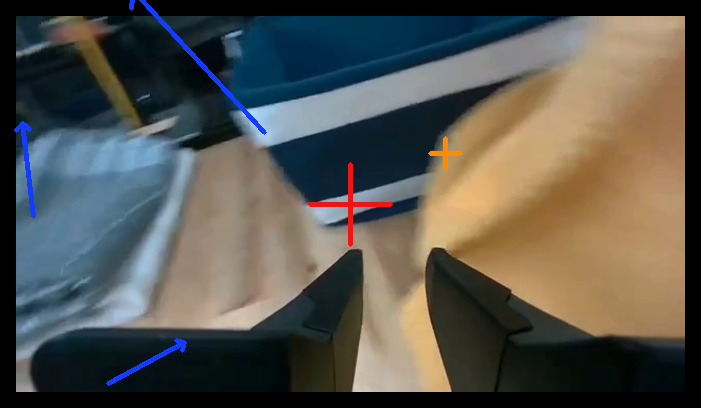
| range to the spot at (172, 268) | 31.6cm |
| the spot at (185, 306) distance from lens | 27.5cm |
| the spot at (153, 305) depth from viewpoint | 28.4cm |
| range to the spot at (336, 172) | 23.6cm |
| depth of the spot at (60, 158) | 38.9cm |
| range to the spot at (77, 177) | 38.3cm |
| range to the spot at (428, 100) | 20.0cm |
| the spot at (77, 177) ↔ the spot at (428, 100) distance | 40.5cm |
